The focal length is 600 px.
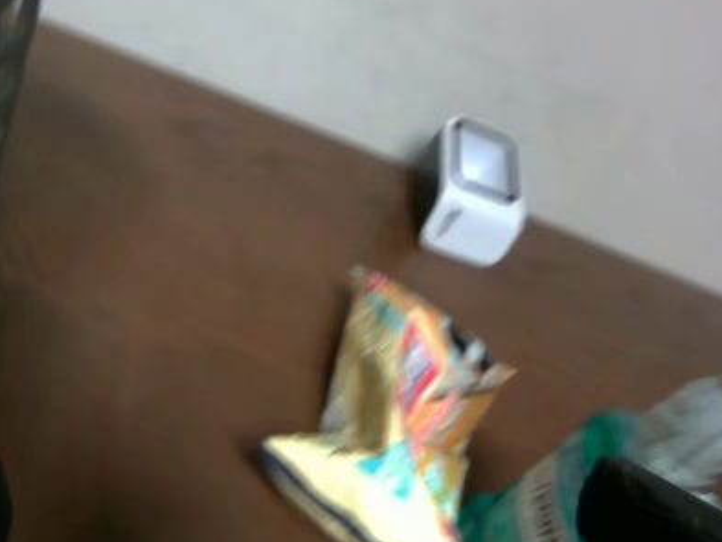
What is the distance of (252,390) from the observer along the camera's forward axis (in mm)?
366

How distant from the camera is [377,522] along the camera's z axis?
27.6 cm

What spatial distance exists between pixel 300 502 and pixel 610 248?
0.617m

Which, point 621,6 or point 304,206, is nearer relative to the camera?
point 304,206

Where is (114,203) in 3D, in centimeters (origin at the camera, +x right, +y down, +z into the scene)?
(-18.4, -5.1, 42.9)

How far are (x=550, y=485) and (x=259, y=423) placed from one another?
16.1cm

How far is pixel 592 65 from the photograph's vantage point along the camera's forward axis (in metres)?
0.635

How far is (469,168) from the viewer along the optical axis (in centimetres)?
57.4

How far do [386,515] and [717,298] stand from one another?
702mm

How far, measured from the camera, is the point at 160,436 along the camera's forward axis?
1.032ft

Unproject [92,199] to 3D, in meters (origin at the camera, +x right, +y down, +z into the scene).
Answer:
(-0.198, -0.053, 0.421)

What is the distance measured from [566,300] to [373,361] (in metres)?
0.359

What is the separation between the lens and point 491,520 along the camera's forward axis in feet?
1.072

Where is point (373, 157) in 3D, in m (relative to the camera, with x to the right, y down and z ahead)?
(0.012, -0.126, 0.673)

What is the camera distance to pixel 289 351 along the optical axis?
0.404 m

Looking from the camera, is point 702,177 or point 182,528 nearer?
point 182,528

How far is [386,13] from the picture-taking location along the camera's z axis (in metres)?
0.593

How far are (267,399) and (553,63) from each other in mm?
467

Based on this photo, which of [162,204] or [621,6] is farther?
[621,6]

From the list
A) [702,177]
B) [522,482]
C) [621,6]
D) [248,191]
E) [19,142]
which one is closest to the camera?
[522,482]

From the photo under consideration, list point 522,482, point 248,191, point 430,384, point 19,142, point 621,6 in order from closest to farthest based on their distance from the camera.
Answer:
point 522,482 → point 430,384 → point 19,142 → point 248,191 → point 621,6

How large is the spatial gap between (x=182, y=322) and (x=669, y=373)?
48.4 cm

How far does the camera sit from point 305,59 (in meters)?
0.618
